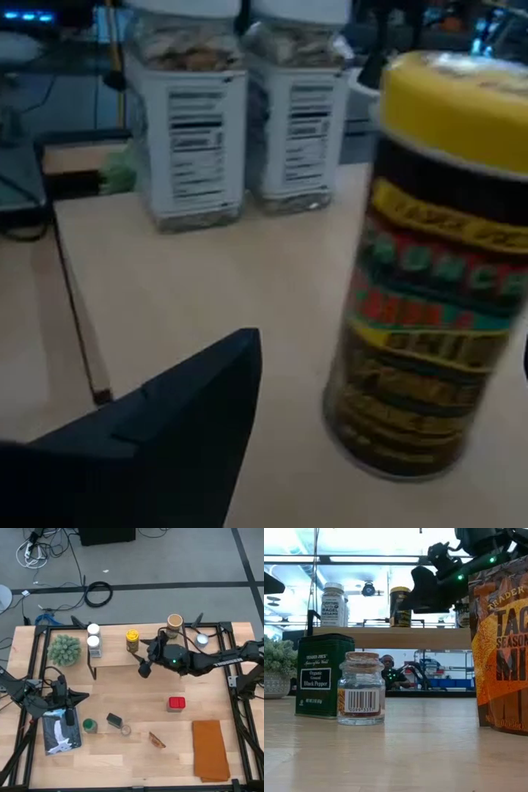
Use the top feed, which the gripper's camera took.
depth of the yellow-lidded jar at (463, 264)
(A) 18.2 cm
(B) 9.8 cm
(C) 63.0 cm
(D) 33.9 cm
B
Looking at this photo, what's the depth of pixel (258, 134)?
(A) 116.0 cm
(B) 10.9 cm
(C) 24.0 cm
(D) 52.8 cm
C
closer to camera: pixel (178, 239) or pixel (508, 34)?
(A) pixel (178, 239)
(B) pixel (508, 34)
A
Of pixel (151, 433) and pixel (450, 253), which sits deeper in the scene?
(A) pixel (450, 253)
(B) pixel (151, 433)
A
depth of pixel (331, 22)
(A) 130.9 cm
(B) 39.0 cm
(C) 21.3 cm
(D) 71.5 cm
C
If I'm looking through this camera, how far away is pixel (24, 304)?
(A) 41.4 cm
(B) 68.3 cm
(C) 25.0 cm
A
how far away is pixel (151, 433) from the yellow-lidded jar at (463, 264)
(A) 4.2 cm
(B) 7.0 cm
B
